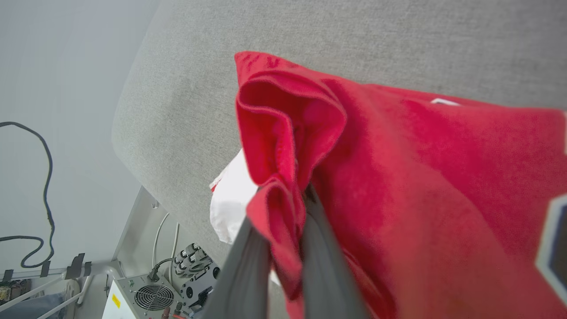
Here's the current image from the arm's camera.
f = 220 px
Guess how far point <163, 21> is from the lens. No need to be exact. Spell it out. forty-one centimetres
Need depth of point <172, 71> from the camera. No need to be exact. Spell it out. thirty-three centimetres
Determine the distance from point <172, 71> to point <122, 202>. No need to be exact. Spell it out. eighty-two centimetres
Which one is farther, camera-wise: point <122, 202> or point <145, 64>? point <122, 202>
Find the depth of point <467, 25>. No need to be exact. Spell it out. thirteen centimetres
